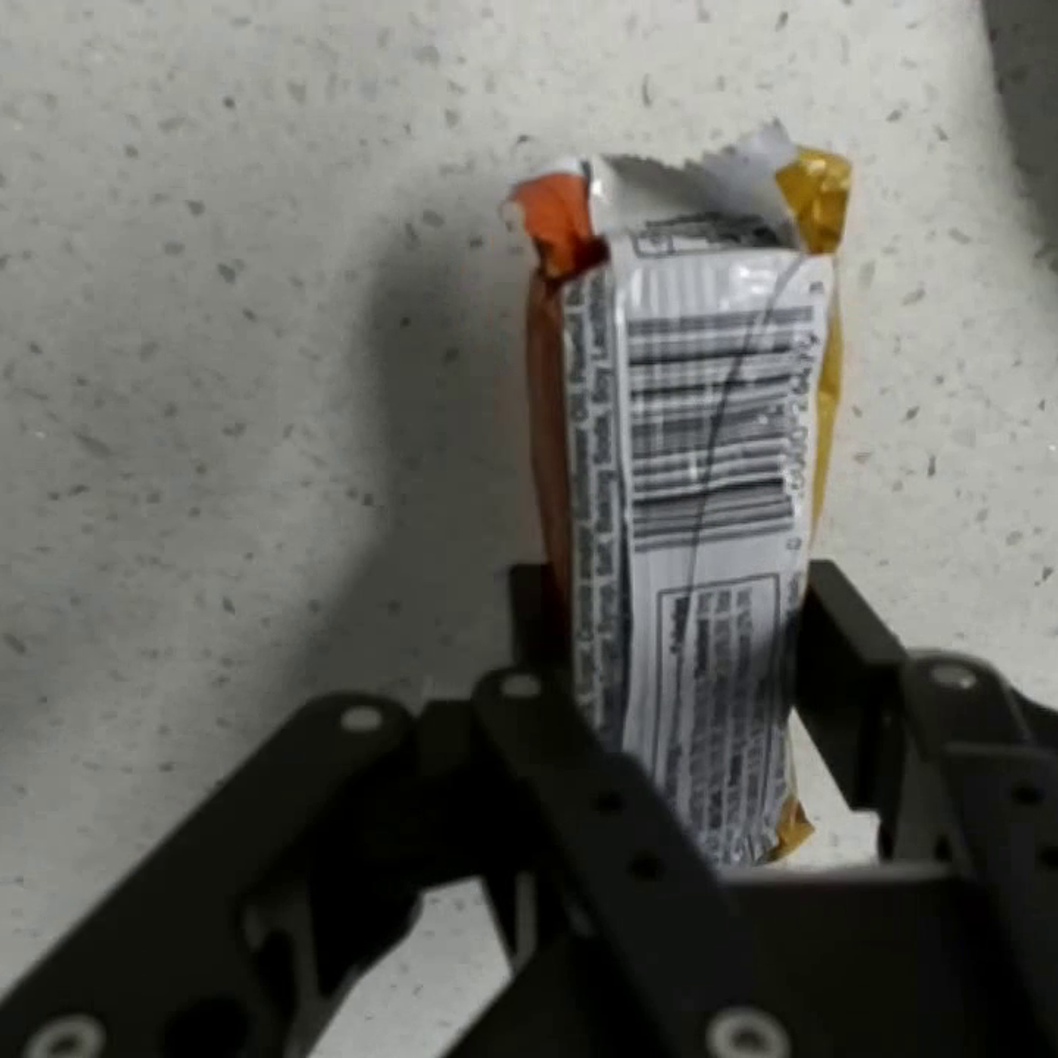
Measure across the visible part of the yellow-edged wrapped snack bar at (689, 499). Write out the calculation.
True span ≈ 3.7 cm
Edges: (540, 511), (815, 490)
Span in pixels = sqrt((815 - 540)^2 + (511 - 490)^2) = 276 px
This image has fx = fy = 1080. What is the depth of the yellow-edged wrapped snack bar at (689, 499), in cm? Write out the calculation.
Depth = focal length * true span / span in pixels = 1080 * 3.7 / 276 = 14.5 cm
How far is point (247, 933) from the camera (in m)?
0.091
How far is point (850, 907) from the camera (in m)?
0.094
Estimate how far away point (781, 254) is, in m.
0.134
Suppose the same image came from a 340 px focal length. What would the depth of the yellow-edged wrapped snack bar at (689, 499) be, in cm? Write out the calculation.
Depth = focal length * true span / span in pixels = 340 * 3.7 / 276 = 4.6 cm
